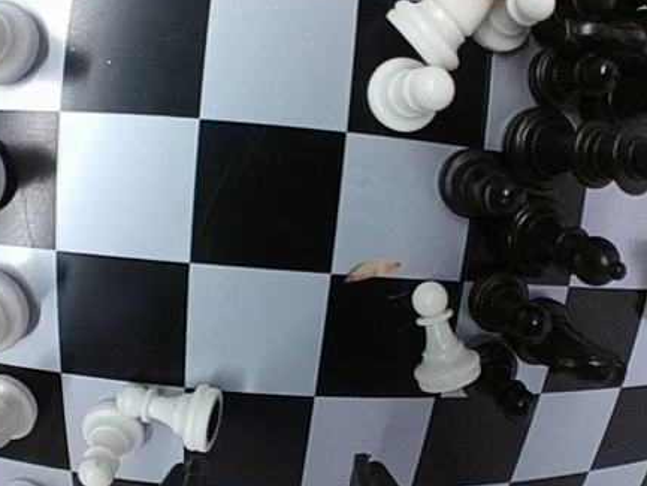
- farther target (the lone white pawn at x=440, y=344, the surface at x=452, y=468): the surface at x=452, y=468
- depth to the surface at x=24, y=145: 99 millimetres
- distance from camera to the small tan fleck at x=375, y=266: 116 millimetres
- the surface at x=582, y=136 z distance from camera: 89 millimetres
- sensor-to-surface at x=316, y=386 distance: 121 millimetres
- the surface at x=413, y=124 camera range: 105 millimetres
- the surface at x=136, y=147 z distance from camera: 103 millimetres
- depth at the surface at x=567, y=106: 109 millimetres
